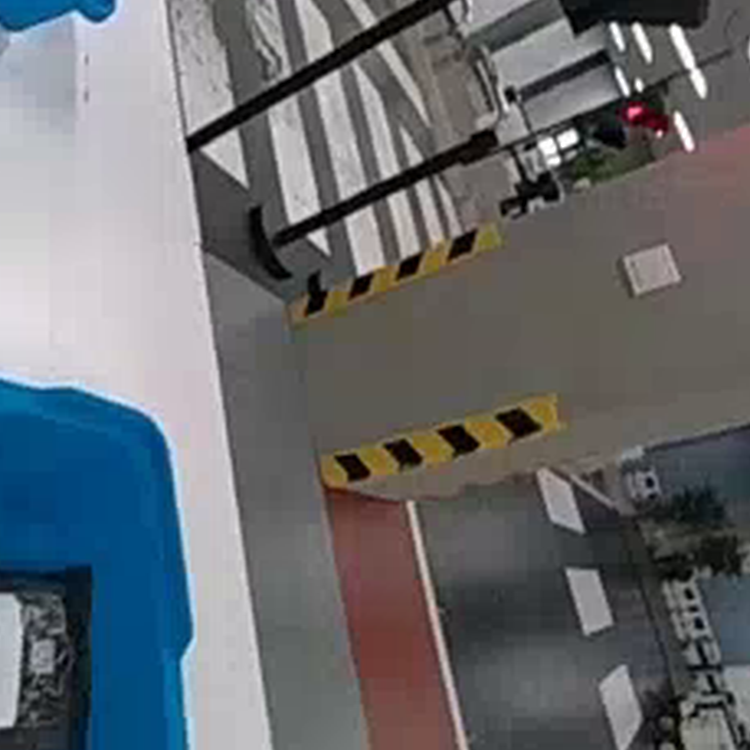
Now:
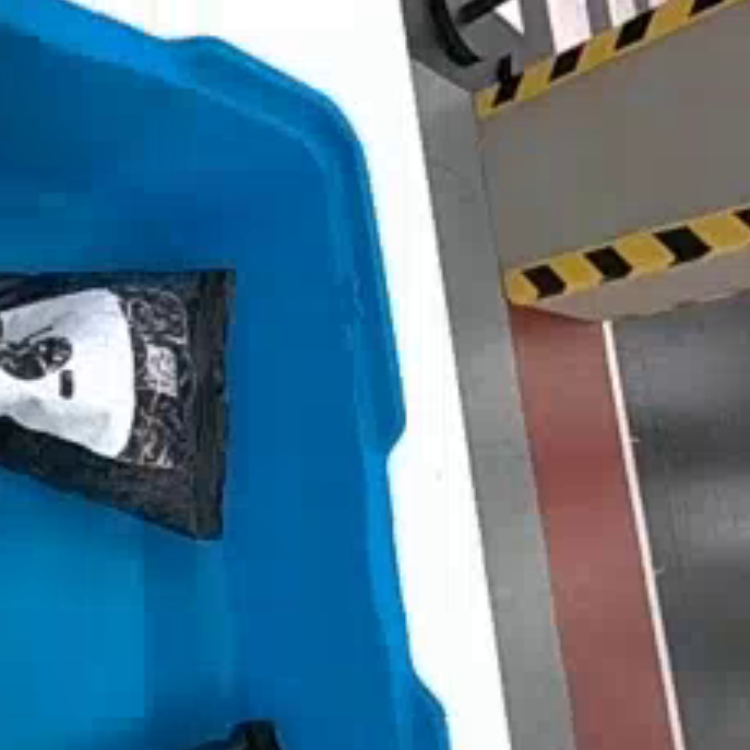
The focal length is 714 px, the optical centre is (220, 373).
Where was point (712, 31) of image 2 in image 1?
[467, 271]
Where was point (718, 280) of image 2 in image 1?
[491, 467]
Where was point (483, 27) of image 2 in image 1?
[296, 249]
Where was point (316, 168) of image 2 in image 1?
[135, 459]
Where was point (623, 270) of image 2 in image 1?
[416, 460]
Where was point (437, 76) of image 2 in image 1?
[257, 287]
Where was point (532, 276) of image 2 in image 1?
[343, 462]
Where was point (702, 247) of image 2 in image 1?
[473, 442]
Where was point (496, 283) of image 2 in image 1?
[311, 469]
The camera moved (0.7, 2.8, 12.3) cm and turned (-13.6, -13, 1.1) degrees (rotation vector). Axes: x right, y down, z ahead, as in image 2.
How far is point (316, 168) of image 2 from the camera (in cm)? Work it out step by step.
Match in image 1: (135, 459)
Lens distortion: small
Corrected for the turn = (135, 459) rotated by (13.6, 13, -1.1) degrees = (298, 288)
Shift in y = 288 − 168 = 120 px
Pixels from centre = 288 − 373 = -85 px
Depth = (focal length × move down − pixels from centre × move ahead) / shift = (714 × 2.8 − (-85) × 12.3) / 120 = (1999.2 − (-1045.5)) / 120 = 3044.7 / 120 = 25.4 cm
